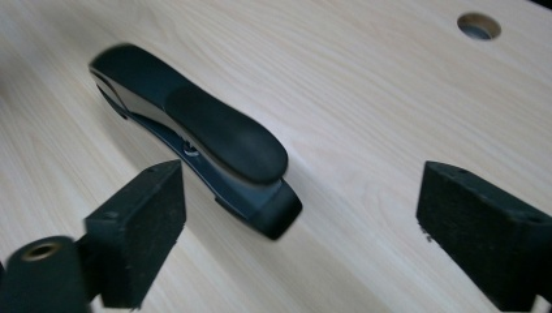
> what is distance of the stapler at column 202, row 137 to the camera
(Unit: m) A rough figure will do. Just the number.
0.18
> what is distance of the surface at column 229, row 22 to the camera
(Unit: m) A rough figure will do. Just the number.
0.35
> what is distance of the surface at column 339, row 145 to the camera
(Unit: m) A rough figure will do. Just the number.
0.27
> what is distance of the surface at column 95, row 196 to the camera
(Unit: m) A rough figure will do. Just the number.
0.25
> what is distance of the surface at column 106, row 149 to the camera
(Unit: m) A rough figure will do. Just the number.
0.27
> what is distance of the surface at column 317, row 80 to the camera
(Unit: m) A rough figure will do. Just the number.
0.30
